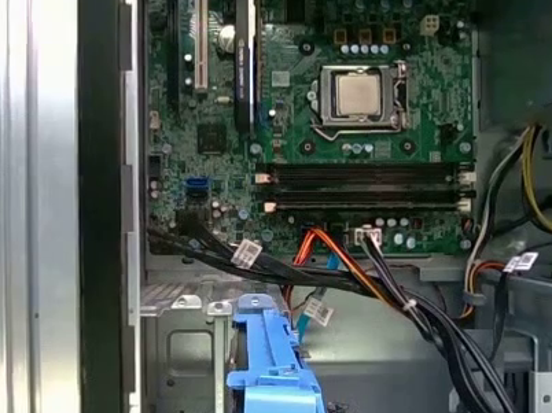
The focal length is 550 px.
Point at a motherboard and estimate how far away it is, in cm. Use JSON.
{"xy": [311, 92], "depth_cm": 40.3}
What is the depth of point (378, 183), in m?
0.400
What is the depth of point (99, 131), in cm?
25.0
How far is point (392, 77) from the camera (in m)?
0.402
